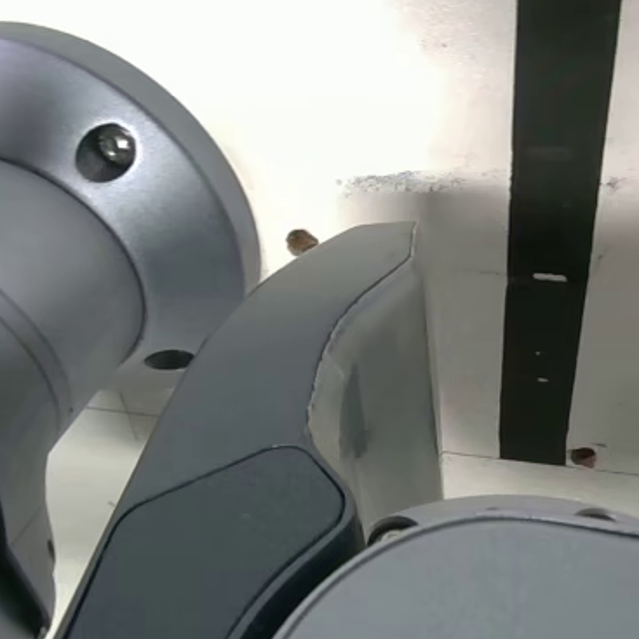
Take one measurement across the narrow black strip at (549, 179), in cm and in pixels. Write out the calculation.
Actual size ≈ 1.9 cm
Edges: (512, 175), (597, 185)
Apparent size = √((597 − 512)² + (185 − 175)²) = 86 px
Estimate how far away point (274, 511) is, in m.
0.07
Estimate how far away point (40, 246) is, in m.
0.14
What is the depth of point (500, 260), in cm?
16.8
